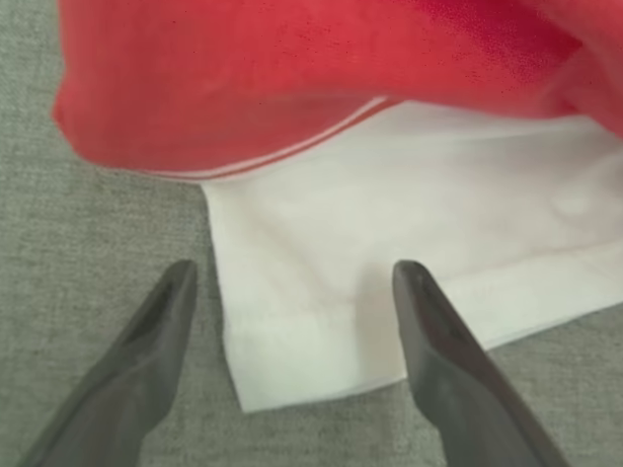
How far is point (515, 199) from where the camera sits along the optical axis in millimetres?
123

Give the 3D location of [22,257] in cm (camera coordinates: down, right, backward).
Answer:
(0.5, -5.6, -9.3)

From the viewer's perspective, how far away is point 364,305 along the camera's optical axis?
10.4cm

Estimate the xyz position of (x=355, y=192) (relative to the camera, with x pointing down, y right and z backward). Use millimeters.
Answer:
(-9, 10, -112)

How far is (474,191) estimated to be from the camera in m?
0.121

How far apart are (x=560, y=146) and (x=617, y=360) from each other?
0.178 ft

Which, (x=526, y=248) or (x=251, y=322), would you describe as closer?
(x=251, y=322)

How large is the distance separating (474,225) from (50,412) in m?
0.097

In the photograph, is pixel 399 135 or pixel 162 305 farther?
pixel 399 135

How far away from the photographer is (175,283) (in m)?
0.091

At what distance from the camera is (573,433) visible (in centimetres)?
11.3

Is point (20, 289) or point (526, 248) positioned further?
point (526, 248)

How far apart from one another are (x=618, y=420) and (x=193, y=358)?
98mm

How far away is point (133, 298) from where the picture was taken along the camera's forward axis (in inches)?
3.78

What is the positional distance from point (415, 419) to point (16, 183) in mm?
95

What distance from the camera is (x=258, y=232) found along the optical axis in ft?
0.337

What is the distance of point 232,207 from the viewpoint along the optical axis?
10.2 cm

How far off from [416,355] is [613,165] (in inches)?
3.41

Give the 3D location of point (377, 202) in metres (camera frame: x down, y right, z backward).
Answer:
(-0.007, 0.015, -0.113)

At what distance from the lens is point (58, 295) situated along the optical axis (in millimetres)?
93

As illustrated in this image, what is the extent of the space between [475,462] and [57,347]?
0.074 meters
